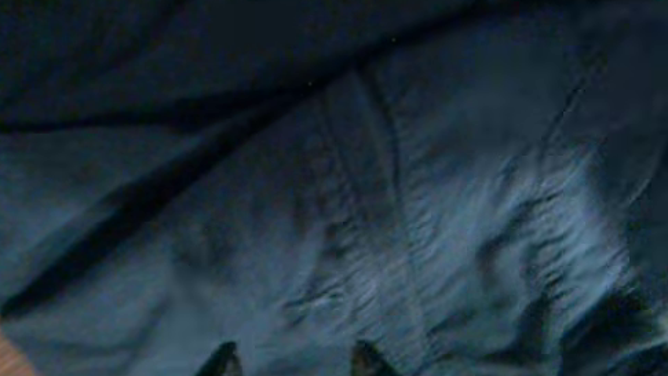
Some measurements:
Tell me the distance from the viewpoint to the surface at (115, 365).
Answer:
5.2 in
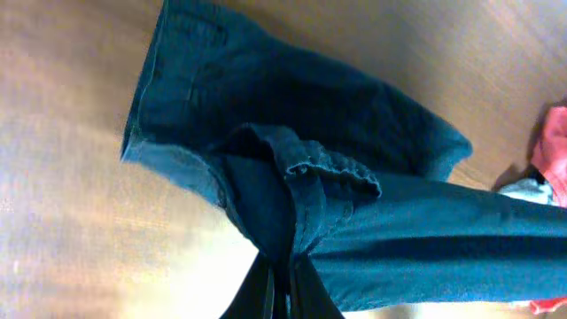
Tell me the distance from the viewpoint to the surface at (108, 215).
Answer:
10.5 in
